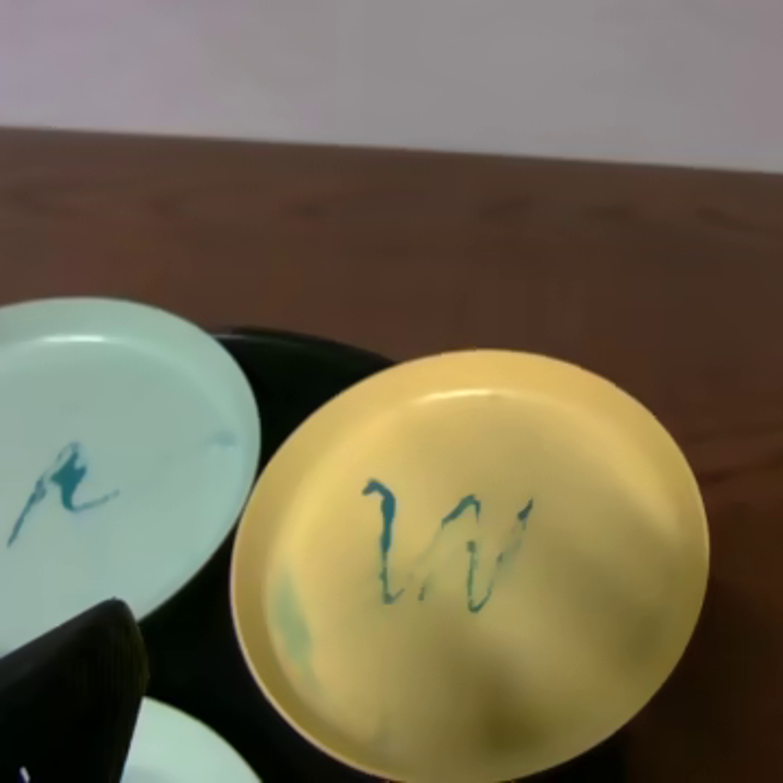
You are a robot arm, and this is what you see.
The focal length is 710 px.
How far forward until the jaws are level with the yellow plate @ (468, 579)? Give it in meters.

0.15

